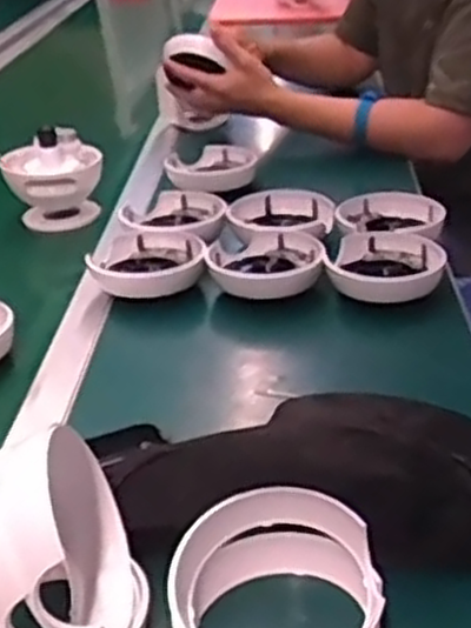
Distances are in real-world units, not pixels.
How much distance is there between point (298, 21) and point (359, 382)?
204.3cm

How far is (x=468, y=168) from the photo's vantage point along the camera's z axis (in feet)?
4.327

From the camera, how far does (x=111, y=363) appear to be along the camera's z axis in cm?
81.6

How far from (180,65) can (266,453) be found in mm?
930

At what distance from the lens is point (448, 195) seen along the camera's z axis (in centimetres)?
138.8

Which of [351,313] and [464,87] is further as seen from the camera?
[464,87]

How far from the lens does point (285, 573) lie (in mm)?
539

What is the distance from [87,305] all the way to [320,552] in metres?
0.442

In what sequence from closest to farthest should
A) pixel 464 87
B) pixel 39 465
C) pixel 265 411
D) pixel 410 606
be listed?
1. pixel 39 465
2. pixel 410 606
3. pixel 265 411
4. pixel 464 87

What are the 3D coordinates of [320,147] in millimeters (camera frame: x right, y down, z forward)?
(131, -252, 1373)

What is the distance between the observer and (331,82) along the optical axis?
1.664 metres

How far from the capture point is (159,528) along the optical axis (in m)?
0.538

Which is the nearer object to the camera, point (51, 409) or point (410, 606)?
point (410, 606)

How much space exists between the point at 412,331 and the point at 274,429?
1.014 ft

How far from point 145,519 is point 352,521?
0.125 metres

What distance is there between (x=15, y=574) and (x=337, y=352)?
43.0 cm

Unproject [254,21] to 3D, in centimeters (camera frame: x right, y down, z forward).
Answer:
(6.2, -87.4, 274.9)

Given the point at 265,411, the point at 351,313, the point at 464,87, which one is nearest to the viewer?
the point at 265,411

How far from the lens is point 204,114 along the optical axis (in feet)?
4.688

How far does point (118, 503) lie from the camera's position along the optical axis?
0.538 metres

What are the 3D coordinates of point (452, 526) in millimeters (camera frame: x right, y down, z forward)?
(131, 128, 525)

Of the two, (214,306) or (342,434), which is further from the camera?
(214,306)

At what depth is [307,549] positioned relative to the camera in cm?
53.4
